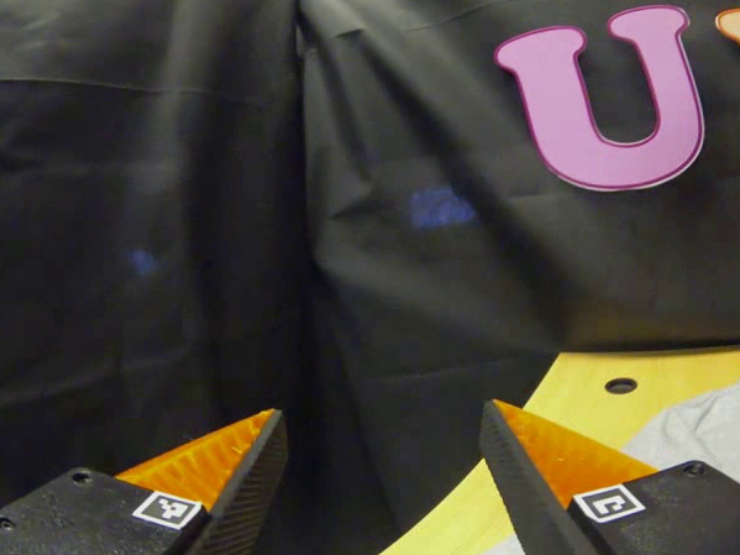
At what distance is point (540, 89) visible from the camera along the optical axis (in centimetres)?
50.2

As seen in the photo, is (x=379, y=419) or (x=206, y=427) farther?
(x=379, y=419)

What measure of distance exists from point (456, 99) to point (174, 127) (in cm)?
43.3

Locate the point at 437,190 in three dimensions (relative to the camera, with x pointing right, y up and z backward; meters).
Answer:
(0.113, 0.162, -0.634)

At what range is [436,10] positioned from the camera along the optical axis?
527 millimetres

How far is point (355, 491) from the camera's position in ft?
2.358

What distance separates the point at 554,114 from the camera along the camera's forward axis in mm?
507

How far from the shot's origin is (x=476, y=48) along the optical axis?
1.723ft

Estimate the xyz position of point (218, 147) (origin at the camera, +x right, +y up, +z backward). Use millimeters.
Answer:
(-206, 192, -475)

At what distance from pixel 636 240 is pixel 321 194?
0.534 metres

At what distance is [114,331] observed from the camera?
36.6 centimetres

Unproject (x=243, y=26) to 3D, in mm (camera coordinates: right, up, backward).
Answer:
(-207, 444, -485)

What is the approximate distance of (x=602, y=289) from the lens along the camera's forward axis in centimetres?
57.3

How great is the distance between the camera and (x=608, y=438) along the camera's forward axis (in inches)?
15.44

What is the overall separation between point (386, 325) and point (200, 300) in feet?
1.132

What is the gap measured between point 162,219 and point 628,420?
65.0cm

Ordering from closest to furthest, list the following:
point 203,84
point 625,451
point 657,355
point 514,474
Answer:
point 514,474 < point 625,451 < point 203,84 < point 657,355

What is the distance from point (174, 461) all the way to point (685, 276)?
680 mm

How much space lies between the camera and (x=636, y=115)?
43.9 cm

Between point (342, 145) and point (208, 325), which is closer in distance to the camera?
point (208, 325)

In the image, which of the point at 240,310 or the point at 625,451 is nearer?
the point at 625,451

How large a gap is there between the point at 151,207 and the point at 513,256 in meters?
0.545

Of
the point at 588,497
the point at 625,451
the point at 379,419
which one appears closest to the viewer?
the point at 588,497
